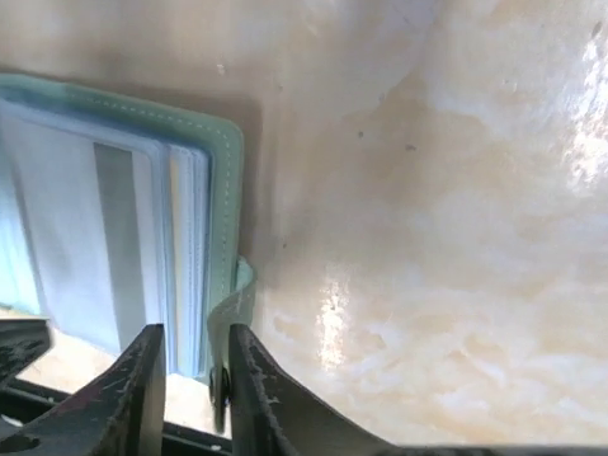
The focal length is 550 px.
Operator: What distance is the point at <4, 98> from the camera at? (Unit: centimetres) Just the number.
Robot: 16.0
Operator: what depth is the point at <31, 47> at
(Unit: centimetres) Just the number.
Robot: 15.4
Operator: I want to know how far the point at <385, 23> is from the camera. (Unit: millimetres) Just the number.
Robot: 130
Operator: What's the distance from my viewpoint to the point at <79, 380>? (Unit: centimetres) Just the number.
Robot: 9.3
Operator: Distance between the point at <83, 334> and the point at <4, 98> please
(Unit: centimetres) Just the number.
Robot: 9.3
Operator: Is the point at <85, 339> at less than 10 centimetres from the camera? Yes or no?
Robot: no
